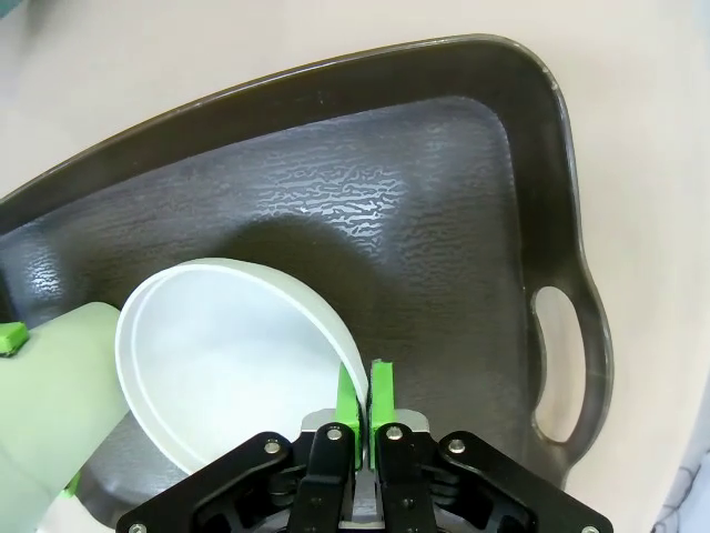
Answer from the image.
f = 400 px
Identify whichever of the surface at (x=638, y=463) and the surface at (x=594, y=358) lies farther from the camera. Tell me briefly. The surface at (x=638, y=463) is the more distant one.
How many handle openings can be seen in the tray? One handle opening can be seen in the tray.
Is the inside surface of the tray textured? Yes, the tray's inside surface has a wrinkled texture that catches the light.
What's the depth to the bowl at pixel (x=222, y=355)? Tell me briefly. It's about 17.3 cm away.
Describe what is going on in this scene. A black gripper with bright green fingertips is at the rim of a white bowl, above a dark tray with a raised edge. A pale green object touches or sits close to the bowl on the left, with bits of bright green beside it. The tray rests on a light-coloured surface.
